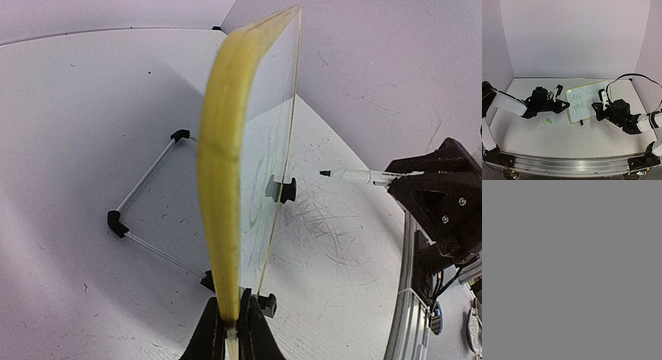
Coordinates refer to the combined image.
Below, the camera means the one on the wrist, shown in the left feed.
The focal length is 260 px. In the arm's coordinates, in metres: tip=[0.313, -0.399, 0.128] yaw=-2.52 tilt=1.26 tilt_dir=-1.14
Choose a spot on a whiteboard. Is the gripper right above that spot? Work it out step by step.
Whiteboard: pixel (222, 173)
Going straight down, the gripper lands at: (159, 333)
Offset right in the image ≈ -0.038 m (measured parallel to the ground, though from here the point appears right of the landing spot)
Offset up in the image ≈ 0.000 m
Image right, in the arm's axes = (cos(yaw), sin(yaw)) = (cos(-2.52), sin(-2.52)) = (-0.813, -0.582)
Image up, in the arm's axes = (-sin(yaw), cos(yaw)) = (0.582, -0.813)
Move = offset right · image right + offset up · image up = -0.038 · (-0.813, -0.582) + 0.000 · (0.582, -0.813) = (0.031, 0.022) m
New position = tip + move = (0.313, -0.399) + (0.031, 0.022) = (0.344, -0.377) m
Length of the move = √(0.031² + 0.022²) = 0.038 m
Lined up (within 0.02 m)? 0.038 ≥ 0.02, so no
